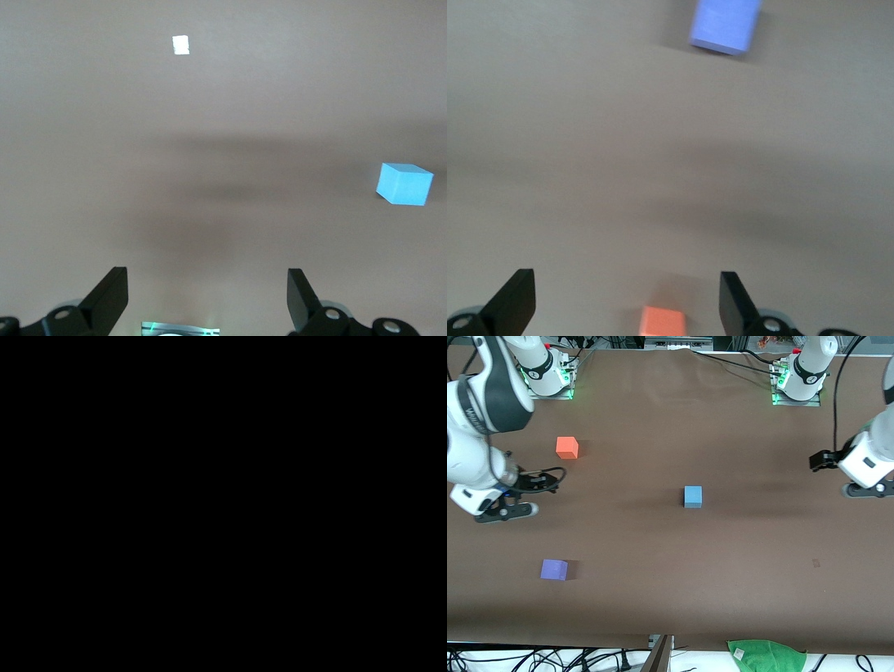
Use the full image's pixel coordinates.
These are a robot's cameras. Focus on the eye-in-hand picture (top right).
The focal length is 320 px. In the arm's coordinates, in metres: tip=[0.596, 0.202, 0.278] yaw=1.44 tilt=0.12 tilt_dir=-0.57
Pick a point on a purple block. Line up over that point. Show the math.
Purple block: at (726, 17)
Where the gripper would land: (651, 159)
Offset right in the picture ≈ 0.084 m
Offset up in the picture ≈ 0.168 m
Picture right, in the arm's axes = (cos(yaw), sin(yaw)) = (cos(1.44), sin(1.44)) = (0.130, 0.991)
Picture up, in the arm's axes = (-sin(yaw), cos(yaw)) = (-0.991, 0.130)
Move = offset right × picture right + offset up × picture up = 0.084 × (0.130, 0.991) + 0.168 × (-0.991, 0.130) = (-0.156, 0.105) m
Target = tip + move = (0.596, 0.202) + (-0.156, 0.105) = (0.440, 0.307) m
Distance to move = √((-0.156)² + 0.105²) = 0.188 m
Already lined up (within 0.02 m)? 0.188 ≥ 0.02, so no
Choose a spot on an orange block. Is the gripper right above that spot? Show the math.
Orange block: at (663, 335)
Where the gripper would land: (651, 159)
Offset right in the picture ≈ 0.016 m
Offset up in the picture ≈ -0.246 m
Picture right, in the arm's axes = (cos(yaw), sin(yaw)) = (cos(1.44), sin(1.44)) = (0.130, 0.991)
Picture up, in the arm's axes = (-sin(yaw), cos(yaw)) = (-0.991, 0.130)
Move = offset right × picture right + offset up × picture up = 0.016 × (0.130, 0.991) + (-0.246) × (-0.991, 0.130) = (0.246, -0.016) m
Target = tip + move = (0.596, 0.202) + (0.246, -0.016) = (0.842, 0.186) m
Distance to move = √(0.246² + (-0.016)²) = 0.247 m
Lined up (within 0.02 m)? 0.247 ≥ 0.02, so no
